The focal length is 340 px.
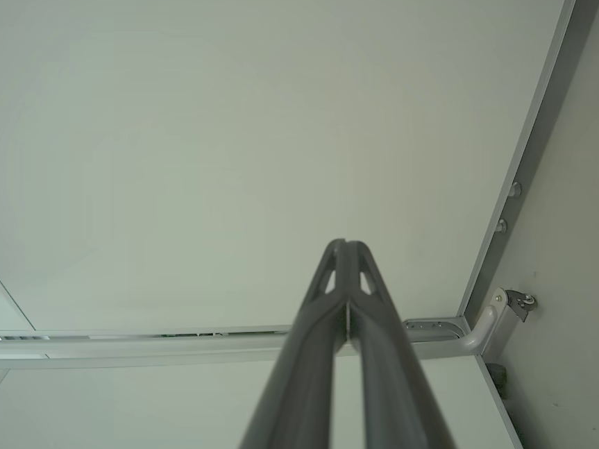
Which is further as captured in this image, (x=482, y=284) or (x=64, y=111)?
(x=482, y=284)

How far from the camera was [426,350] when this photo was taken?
749 mm

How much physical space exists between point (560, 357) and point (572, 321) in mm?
81

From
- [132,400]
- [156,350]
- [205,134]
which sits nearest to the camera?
[205,134]

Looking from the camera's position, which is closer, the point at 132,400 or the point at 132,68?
the point at 132,68

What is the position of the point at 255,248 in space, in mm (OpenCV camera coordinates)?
(-91, 50, 728)

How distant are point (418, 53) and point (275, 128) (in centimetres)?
26.2

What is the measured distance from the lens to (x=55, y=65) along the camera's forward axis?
522 millimetres

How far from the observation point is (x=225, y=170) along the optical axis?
0.629m

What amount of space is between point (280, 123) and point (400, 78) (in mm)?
215

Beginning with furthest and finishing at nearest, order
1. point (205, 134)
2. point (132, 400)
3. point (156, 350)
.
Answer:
point (156, 350) > point (132, 400) > point (205, 134)

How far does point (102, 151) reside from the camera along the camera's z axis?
0.600 meters

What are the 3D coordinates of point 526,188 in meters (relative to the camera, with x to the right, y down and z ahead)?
(0.481, -0.076, 0.669)

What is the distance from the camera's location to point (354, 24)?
49.7 cm

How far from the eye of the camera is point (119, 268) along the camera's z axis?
2.434ft

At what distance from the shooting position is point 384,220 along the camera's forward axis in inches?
27.25

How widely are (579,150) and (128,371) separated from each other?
3.163 ft

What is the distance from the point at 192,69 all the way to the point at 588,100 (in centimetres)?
63.8

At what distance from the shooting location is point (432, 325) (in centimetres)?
86.3

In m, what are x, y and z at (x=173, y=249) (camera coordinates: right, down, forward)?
(-0.256, 0.051, 0.720)

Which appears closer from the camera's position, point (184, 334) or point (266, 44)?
point (266, 44)

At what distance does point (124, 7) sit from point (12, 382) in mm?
755

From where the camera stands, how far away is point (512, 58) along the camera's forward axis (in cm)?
50.6
